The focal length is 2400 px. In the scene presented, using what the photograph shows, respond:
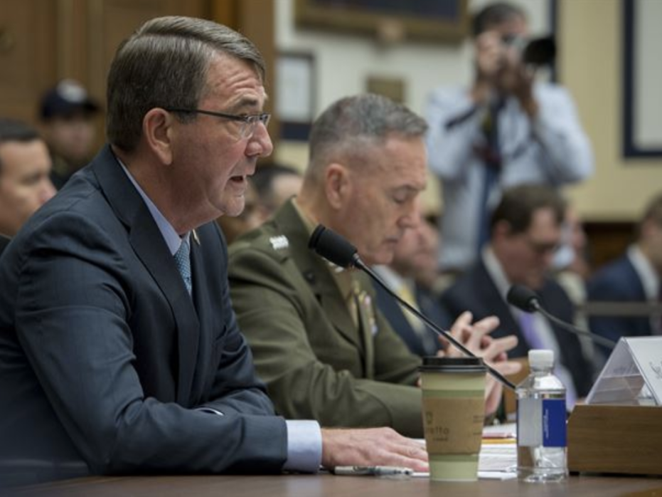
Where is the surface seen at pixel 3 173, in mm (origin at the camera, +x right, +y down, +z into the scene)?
(-870, -199, 6372)

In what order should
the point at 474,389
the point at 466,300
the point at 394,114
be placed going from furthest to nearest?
the point at 466,300, the point at 394,114, the point at 474,389

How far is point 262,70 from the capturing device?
3.62 meters

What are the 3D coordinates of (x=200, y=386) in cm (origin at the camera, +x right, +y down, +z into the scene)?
(-19, 20, 353)

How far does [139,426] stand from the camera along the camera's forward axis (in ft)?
9.82

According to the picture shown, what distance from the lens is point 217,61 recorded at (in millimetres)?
3467

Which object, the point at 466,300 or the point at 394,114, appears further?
the point at 466,300

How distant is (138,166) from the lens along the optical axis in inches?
138

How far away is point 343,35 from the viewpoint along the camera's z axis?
1098 centimetres

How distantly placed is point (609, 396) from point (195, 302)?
62cm

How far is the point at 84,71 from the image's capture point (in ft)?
28.7

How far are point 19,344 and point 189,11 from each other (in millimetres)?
5944

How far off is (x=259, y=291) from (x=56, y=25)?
4430mm

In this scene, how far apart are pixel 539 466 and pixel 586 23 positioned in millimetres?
11249

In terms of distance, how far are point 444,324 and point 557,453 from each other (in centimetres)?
403

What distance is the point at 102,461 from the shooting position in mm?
3007

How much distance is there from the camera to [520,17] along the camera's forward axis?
867 cm

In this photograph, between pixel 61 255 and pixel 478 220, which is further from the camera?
pixel 478 220

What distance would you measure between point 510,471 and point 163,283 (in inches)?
21.7

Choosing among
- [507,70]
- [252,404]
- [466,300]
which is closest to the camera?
[252,404]

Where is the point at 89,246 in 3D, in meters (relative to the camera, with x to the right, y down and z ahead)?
(-0.32, 0.00, 3.22)

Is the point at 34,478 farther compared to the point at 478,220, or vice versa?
the point at 478,220

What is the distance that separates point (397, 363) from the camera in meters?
4.94
